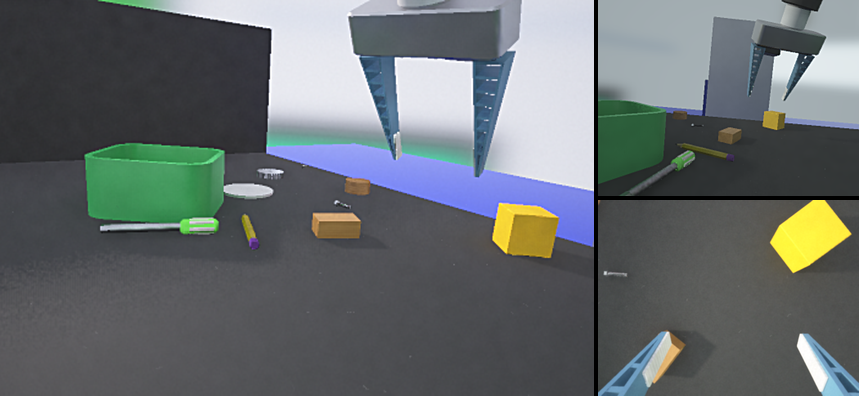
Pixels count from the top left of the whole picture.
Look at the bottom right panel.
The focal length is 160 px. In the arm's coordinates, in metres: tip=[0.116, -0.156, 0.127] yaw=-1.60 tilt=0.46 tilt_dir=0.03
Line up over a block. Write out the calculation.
Block: at (808, 235)
Spot straight below the gripper: (736, 320)
Gap right in the image ≈ 0.070 m
Gap up in the image ≈ 0.090 m
Image right, in the arm's axes = (cos(yaw), sin(yaw)) = (cos(-1.60), sin(-1.60)) = (-0.029, -1.000)
Image up, in the arm's axes = (-sin(yaw), cos(yaw)) = (1.000, -0.029)
Move = gap right · image right + gap up · image up = 0.070 · (-0.029, -1.000) + 0.090 · (1.000, -0.029) = (0.088, -0.073) m
Goal = tip + move = (0.116, -0.156) + (0.088, -0.073) = (0.204, -0.229) m
Distance to move = √(0.088² + (-0.073)²) = 0.114 m
Lined up already (within 0.02 m)? 0.114 ≥ 0.02, so no
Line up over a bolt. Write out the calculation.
Bolt: at (610, 273)
Spot straight below the gripper: (736, 320)
Gap right in the image ≈ -0.169 m
Gap up in the image ≈ 0.060 m
Image right, in the arm's axes = (cos(yaw), sin(yaw)) = (cos(-1.60), sin(-1.60)) = (-0.029, -1.000)
Image up, in the arm's axes = (-sin(yaw), cos(yaw)) = (1.000, -0.029)
Move = gap right · image right + gap up · image up = -0.169 · (-0.029, -1.000) + 0.060 · (1.000, -0.029) = (0.065, 0.167) m
Goal = tip + move = (0.116, -0.156) + (0.065, 0.167) = (0.181, 0.011) m
Distance to move = √(0.065² + 0.167²) = 0.179 m
Lined up already (within 0.02 m)? 0.179 ≥ 0.02, so no
